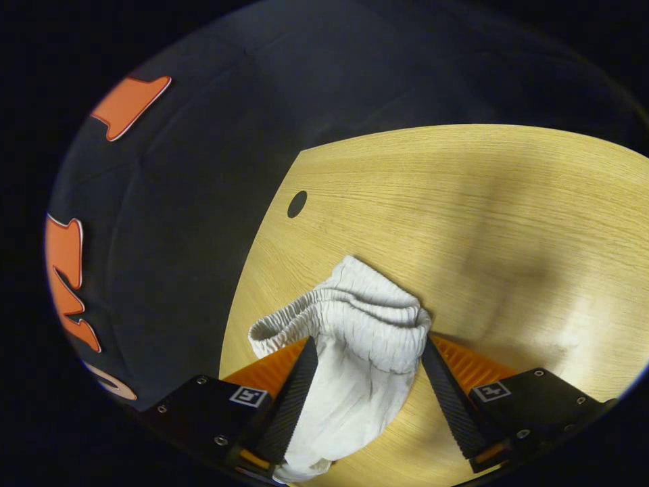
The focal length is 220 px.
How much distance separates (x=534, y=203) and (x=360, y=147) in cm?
27.0

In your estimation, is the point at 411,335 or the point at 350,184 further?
the point at 350,184

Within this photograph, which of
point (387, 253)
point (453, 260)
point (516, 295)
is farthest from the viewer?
point (387, 253)

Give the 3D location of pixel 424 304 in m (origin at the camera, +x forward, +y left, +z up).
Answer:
(0.147, -0.075, -0.053)

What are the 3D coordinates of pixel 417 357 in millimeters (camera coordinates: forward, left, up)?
(121, -61, -90)

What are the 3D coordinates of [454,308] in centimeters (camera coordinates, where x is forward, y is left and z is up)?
(12.7, -9.0, -5.3)

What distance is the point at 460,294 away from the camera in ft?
0.418

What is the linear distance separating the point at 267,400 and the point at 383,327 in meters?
0.102

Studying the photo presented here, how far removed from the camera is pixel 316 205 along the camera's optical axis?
0.331 meters

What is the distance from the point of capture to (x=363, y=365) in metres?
0.144

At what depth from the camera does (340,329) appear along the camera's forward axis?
0.170 meters

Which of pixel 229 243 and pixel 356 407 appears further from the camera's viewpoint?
pixel 229 243

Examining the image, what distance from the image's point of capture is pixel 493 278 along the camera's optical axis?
0.113 m

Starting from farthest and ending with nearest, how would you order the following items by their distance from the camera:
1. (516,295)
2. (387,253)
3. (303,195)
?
(303,195) > (387,253) > (516,295)

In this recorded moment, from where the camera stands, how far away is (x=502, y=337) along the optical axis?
91mm

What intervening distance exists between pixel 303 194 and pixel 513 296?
357 millimetres

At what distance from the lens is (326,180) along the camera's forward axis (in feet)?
1.131

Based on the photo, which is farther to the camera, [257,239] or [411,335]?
[257,239]

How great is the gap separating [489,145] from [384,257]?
166 millimetres

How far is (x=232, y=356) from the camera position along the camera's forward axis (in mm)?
398

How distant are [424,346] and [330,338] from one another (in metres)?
0.082

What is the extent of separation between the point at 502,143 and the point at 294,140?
1.484 feet

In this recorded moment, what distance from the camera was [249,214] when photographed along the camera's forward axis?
472 mm
